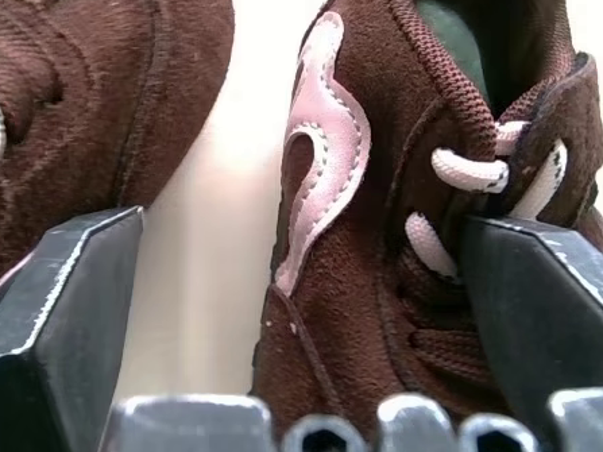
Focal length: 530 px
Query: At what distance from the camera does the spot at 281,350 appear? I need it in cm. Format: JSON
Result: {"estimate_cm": 10.3}
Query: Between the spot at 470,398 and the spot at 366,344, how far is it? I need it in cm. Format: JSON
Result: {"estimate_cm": 1.9}
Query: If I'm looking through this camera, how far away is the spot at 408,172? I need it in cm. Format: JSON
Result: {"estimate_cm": 9.9}
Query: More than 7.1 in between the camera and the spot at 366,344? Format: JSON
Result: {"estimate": false}
